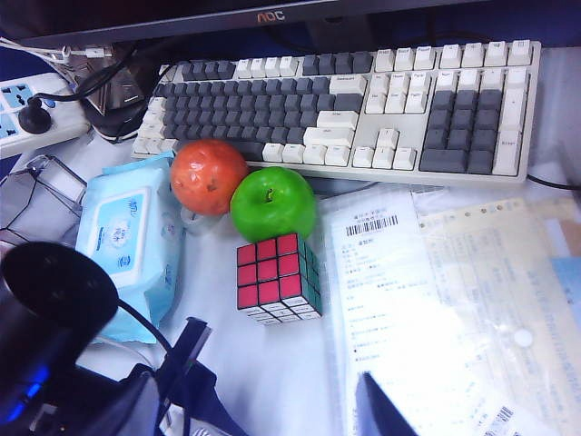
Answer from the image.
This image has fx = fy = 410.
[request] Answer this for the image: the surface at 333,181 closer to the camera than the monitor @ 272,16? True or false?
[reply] False.
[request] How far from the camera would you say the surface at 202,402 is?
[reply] 27.6 centimetres.
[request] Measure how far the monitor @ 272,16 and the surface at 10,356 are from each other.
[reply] 26.6 centimetres.
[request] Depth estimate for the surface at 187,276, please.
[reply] 44.3 centimetres.
